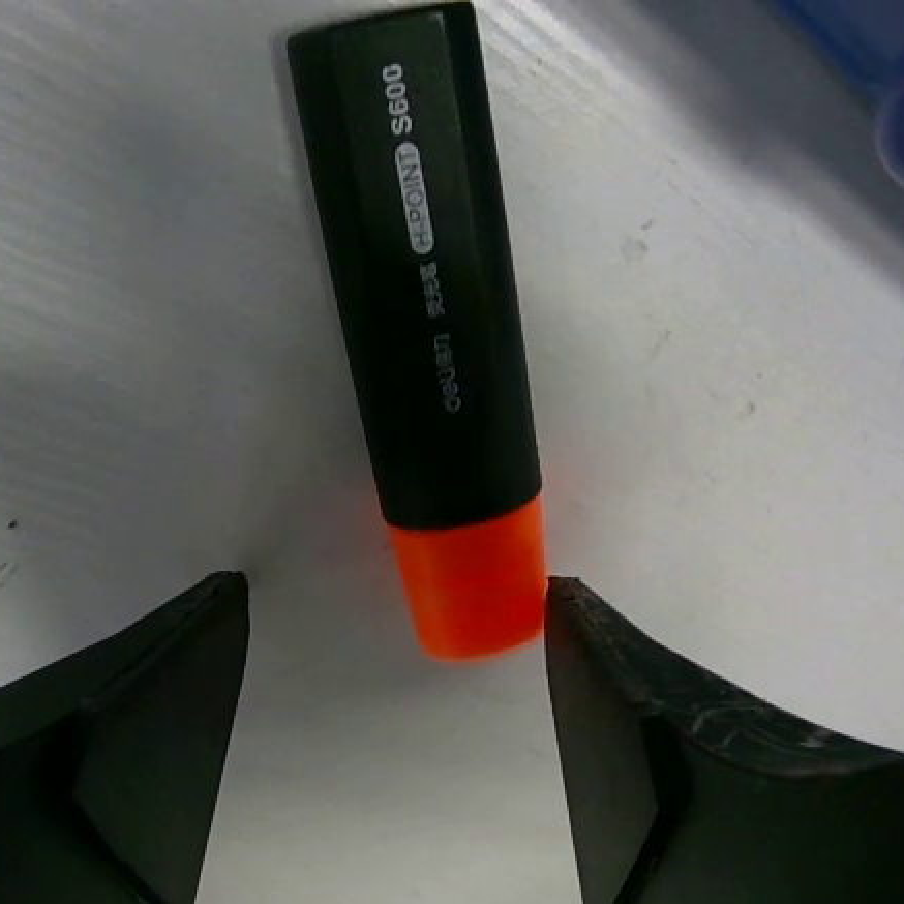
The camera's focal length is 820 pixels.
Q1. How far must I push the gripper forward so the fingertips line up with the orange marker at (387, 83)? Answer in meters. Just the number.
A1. 0.021

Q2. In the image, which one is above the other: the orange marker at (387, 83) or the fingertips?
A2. the orange marker at (387, 83)

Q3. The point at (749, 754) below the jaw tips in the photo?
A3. yes

